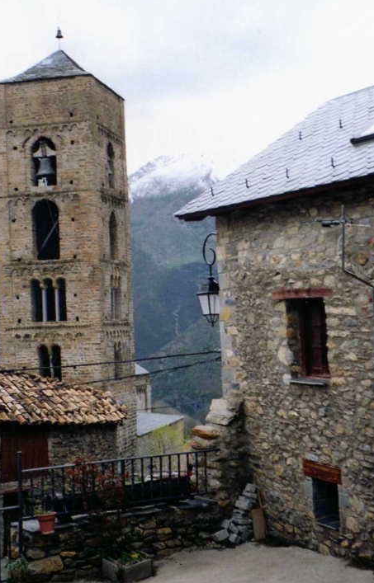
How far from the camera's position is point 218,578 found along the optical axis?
6.92 metres

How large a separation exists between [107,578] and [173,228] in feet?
203

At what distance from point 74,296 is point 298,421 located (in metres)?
18.3

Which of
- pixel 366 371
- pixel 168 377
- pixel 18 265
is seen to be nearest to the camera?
pixel 366 371

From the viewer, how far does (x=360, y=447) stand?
263 inches

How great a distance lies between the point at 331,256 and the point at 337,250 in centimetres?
10

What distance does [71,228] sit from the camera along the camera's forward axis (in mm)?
25079

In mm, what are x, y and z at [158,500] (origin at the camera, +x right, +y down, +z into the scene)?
(-316, 2255, 7877)

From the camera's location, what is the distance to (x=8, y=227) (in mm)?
25334

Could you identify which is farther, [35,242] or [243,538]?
[35,242]

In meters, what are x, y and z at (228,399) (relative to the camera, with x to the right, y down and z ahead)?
(0.47, 1.23, 8.27)

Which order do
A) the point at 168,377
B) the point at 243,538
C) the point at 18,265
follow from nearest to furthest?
the point at 243,538, the point at 18,265, the point at 168,377

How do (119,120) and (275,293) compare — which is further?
(119,120)

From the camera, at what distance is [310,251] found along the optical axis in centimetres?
708

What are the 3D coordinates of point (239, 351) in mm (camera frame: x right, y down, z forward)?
(596, 678, 8184)

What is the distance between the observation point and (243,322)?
26.5 feet

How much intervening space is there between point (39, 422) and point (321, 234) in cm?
782

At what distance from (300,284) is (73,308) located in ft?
60.6

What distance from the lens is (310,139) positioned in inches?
328

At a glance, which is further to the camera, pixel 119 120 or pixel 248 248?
pixel 119 120

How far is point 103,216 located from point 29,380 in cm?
1174

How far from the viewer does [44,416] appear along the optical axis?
43.4ft

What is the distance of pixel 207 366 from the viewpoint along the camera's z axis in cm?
5368
